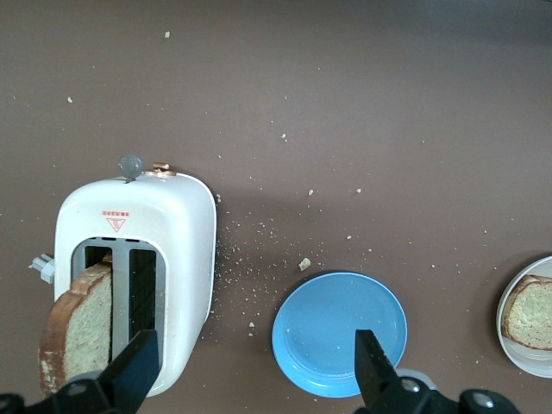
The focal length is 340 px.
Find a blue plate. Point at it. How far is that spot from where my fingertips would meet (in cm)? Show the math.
Where the fingertips would meet: at (257, 337), depth ≈ 16.4 cm
Blue plate: at (316, 323), depth ≈ 50.0 cm
Forward = object depth - fingertip depth = 50.0 - 16.4 = 33.6 cm
Right of the fingertips ≈ 6.7 cm
Down from the fingertips ≈ 10.6 cm
Straight-line distance = √(forward² + right² + down²) = √(33.6² + 6.7² + 10.6²) = 35.9 cm
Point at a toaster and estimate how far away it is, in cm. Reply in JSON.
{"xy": [152, 217], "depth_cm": 30.8}
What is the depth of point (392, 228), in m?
0.487
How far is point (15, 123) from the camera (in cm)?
44.2
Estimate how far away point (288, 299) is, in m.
0.468
